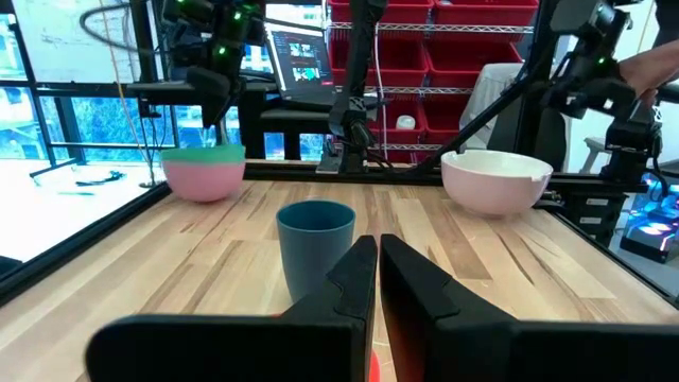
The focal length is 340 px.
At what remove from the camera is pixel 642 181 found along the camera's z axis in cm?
74.9

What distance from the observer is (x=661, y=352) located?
34 mm

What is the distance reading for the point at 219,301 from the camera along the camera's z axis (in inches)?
14.57

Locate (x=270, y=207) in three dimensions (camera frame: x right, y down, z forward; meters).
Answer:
(-0.131, 0.022, 0.622)

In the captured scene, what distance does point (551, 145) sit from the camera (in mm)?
1500

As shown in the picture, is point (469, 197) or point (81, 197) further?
point (81, 197)

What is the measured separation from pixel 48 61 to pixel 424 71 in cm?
310.8

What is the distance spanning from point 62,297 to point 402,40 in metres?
2.103

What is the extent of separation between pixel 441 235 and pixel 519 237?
0.121 meters

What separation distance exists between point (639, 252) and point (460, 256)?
2631 mm

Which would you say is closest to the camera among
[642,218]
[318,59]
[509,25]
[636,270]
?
[636,270]

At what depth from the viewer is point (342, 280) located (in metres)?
0.072

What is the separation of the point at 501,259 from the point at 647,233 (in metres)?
2.571

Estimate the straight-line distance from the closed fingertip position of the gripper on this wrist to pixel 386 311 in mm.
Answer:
22

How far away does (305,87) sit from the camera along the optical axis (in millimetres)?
1189

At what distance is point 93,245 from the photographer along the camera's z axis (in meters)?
0.477

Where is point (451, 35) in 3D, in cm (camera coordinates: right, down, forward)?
(63.1, -92.3, 197.7)

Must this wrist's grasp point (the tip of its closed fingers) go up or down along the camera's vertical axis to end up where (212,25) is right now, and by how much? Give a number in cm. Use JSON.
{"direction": "up", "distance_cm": 29.2}

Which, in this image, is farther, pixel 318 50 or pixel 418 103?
pixel 418 103

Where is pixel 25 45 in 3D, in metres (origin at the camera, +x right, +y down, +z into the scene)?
(-2.614, -1.239, 2.814)

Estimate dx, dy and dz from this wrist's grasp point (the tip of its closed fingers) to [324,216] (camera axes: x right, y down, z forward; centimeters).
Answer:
(-3.0, 0.4, 25.7)

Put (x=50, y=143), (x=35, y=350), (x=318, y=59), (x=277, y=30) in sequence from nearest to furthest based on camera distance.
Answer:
(x=35, y=350) → (x=277, y=30) → (x=318, y=59) → (x=50, y=143)

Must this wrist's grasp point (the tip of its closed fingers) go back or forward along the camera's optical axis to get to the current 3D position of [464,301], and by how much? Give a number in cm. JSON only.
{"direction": "back", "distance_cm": 4.6}

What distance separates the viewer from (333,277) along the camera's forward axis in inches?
2.94

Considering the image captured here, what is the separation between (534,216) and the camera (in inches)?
24.03

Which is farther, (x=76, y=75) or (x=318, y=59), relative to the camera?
(x=76, y=75)

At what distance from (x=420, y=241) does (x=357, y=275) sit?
0.455 metres
